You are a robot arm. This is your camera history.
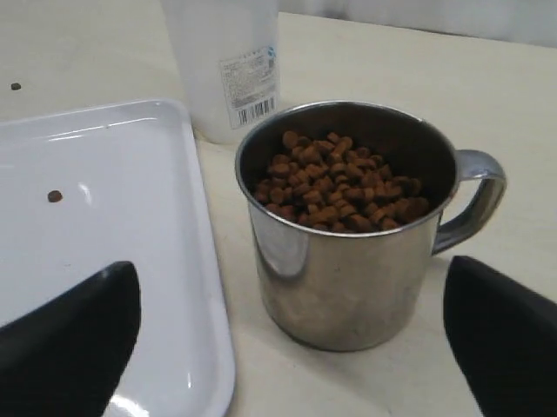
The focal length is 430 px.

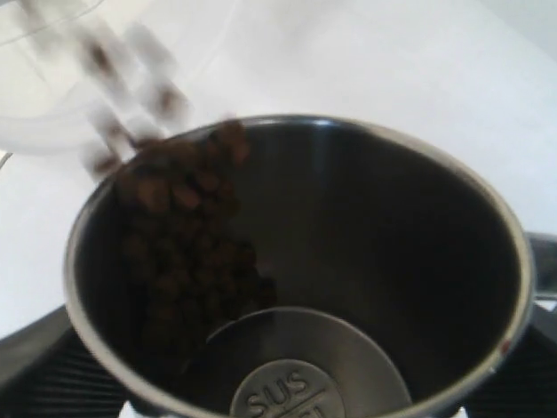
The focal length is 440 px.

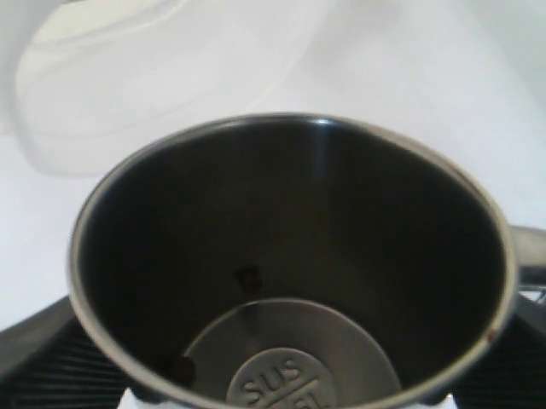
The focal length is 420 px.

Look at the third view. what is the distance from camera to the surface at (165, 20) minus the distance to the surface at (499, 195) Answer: 5.9 centimeters.
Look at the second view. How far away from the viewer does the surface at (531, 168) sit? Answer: 26.6 centimeters.
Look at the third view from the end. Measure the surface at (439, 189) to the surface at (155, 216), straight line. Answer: 16.3 centimeters.
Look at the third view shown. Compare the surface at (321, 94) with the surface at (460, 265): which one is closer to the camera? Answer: The surface at (460, 265).
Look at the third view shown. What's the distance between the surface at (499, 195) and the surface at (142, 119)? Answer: 26.0 centimeters.
